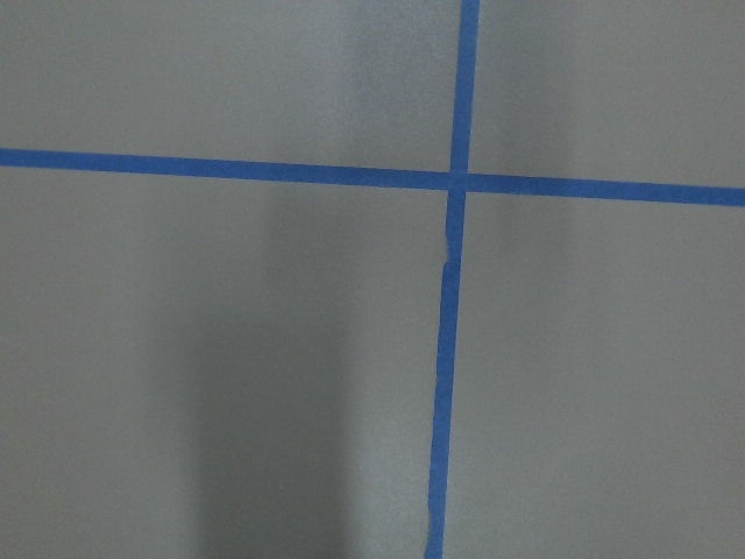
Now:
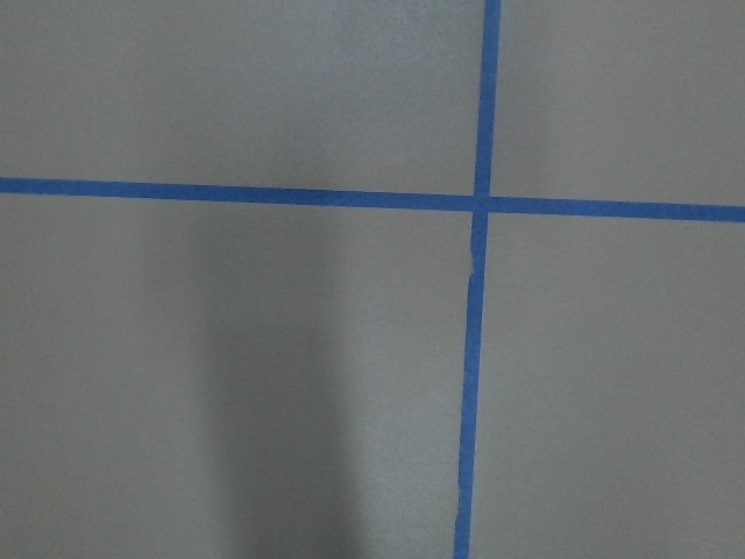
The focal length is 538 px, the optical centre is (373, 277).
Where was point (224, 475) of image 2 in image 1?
[155, 493]
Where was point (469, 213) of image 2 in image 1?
[445, 192]
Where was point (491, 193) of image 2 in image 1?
[469, 171]
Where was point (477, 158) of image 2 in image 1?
[454, 131]
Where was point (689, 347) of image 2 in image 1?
[697, 351]
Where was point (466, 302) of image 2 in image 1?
[439, 294]
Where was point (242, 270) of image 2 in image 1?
[183, 254]
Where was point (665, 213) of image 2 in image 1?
[668, 196]
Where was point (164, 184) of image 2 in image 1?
[98, 154]
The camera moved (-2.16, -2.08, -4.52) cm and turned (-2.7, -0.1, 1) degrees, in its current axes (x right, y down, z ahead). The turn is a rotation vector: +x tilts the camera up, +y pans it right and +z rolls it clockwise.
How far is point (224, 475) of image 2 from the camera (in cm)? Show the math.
Match in image 1: (155, 493)
Lens distortion: small
With the camera's turn undone = (155, 493) rotated by (2.7, 0.1, -1) degrees = (163, 468)
Parallax in x = 163 - 224 = -61 px
Pixels from centre = 163 - 373 = -210 px
Depth = (focal length · move right - pixels from centre · move ahead) / parallax = (538 · (-2.16) - (-210) · (-4.52)) / (-61) = (-1162.08 - 949.2) / (-61) = -2111.28 / (-61) = 34.6 cm
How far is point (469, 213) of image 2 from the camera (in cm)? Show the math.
Match in image 1: (445, 192)
Lens distortion: small
With the camera's turn undone = (445, 192) rotated by (2.7, 0.1, -1) degrees = (445, 165)
Parallax in y = 165 - 213 = -48 px
Pixels from centre = 165 - 277 = -112 px
Depth = (focal length · move down - pixels from centre · move ahead) / parallax = (538 · (-2.08) - (-112) · (-4.52)) / (-48) = (-1119.04 - 506.24) / (-48) = -1625.28 / (-48) = 33.9 cm
